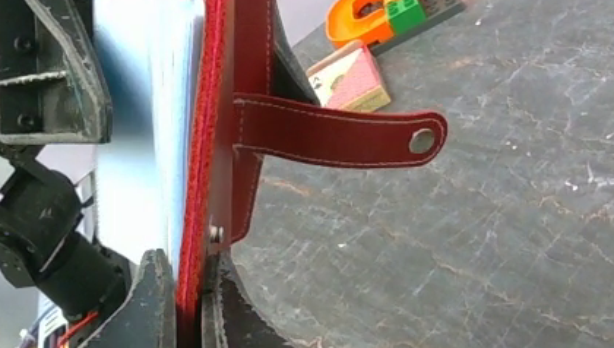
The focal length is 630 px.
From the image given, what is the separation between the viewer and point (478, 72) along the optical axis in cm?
53.5

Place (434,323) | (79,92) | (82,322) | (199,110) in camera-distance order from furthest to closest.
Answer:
(82,322)
(434,323)
(79,92)
(199,110)

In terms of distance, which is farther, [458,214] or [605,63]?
[605,63]

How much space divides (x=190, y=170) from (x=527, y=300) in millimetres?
294

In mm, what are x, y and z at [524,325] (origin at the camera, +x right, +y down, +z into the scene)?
(109, 78, 344)

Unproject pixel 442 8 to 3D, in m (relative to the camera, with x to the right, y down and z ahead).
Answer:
(0.124, -0.157, 0.630)

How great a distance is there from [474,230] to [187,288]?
328 mm

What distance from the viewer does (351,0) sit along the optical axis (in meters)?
0.711

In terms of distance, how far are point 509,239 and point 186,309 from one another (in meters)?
0.319

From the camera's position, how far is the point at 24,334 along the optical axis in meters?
0.589

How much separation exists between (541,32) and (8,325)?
0.582 metres

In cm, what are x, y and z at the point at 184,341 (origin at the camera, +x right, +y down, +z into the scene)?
(-1.8, 2.4, 8.9)

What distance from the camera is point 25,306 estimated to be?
654 mm

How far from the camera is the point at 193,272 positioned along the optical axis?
0.106m

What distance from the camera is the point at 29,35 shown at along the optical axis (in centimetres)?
22.9

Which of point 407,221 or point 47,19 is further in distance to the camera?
point 407,221

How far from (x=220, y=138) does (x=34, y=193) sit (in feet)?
1.450

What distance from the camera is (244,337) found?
0.299 feet

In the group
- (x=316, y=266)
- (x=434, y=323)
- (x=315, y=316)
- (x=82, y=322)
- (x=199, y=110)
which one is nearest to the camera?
(x=199, y=110)

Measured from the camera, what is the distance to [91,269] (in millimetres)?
540

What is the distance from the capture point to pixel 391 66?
617 mm

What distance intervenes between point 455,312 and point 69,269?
32.4 centimetres
